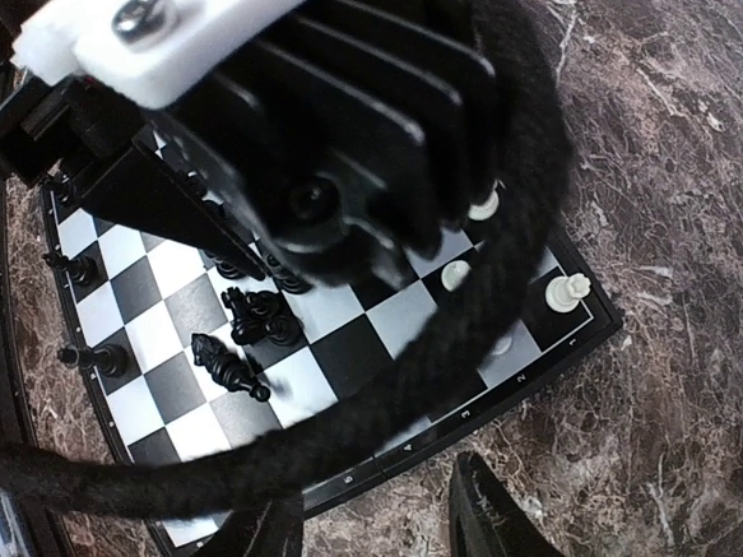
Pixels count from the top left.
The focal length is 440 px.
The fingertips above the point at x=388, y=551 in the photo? Yes.
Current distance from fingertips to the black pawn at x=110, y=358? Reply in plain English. The Euclidean distance from the gripper fingertips to the black pawn at x=110, y=358 is 19.0 centimetres.
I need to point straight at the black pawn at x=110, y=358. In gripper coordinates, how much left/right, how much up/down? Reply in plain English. The in-plane displacement from the gripper axis to the black pawn at x=110, y=358 amounts to 15.0 centimetres left and 5.8 centimetres down.
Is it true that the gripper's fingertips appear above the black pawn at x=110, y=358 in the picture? No.
